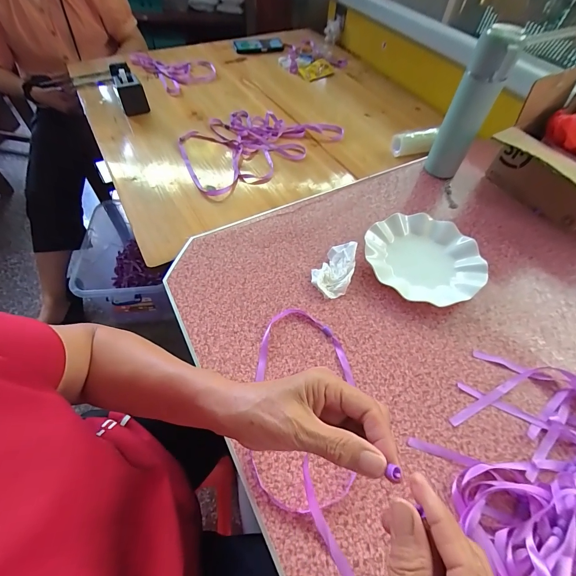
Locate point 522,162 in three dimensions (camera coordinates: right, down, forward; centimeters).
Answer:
(42.9, -22.9, 57.1)

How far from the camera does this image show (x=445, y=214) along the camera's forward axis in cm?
58.1

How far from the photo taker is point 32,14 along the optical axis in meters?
1.018

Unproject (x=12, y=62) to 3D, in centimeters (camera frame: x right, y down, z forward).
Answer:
(-95.3, -78.1, 107.6)

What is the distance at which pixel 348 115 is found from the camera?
3.344 feet

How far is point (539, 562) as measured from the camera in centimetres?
29.0

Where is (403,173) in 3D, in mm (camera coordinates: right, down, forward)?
(239, -237, 646)

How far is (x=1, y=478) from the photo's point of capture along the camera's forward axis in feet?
0.596

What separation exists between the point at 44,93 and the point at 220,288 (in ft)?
3.624

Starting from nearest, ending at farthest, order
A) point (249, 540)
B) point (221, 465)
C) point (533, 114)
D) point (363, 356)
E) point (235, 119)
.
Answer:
1. point (363, 356)
2. point (249, 540)
3. point (533, 114)
4. point (235, 119)
5. point (221, 465)

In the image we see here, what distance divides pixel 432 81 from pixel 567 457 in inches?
52.43

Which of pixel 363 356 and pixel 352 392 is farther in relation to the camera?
pixel 363 356

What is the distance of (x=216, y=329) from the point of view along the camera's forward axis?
438 millimetres

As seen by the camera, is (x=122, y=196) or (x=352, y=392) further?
(x=122, y=196)

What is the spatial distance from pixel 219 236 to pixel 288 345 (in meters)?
0.231

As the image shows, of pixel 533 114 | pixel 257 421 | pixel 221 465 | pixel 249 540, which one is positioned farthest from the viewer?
pixel 221 465

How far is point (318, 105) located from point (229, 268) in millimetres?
765

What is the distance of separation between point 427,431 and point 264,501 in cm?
20.4

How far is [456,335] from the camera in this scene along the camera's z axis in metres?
0.444

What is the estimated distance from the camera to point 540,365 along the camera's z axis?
42.2 cm

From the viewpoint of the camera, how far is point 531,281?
1.649ft

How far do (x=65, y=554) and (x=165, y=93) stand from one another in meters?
1.031

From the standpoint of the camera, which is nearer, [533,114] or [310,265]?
[310,265]
